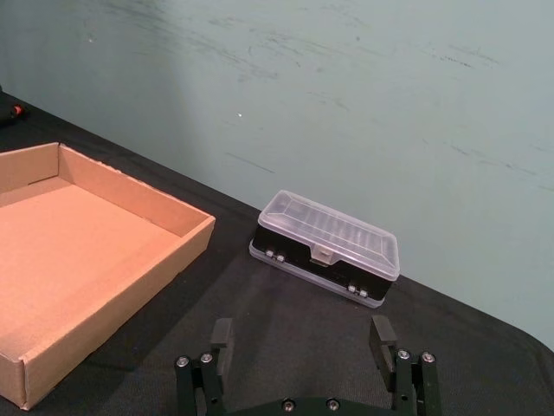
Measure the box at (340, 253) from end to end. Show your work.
Physical size ≈ 15.0 cm
Opposite edges: (259, 219), (397, 277)
Apparent size = √((397 − 259)² + (277 − 219)²) = 150 px
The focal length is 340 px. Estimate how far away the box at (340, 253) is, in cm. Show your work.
Depth = focal length × physical size ÷ apparent size = 340 × 15.0 ÷ 150 = 34.0 cm
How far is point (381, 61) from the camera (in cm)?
58.5
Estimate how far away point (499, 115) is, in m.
0.555
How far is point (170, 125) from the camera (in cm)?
77.3
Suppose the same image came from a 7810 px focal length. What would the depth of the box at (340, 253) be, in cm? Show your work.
Depth = focal length × physical size ÷ apparent size = 7810 × 15.0 ÷ 150 = 781.0 cm
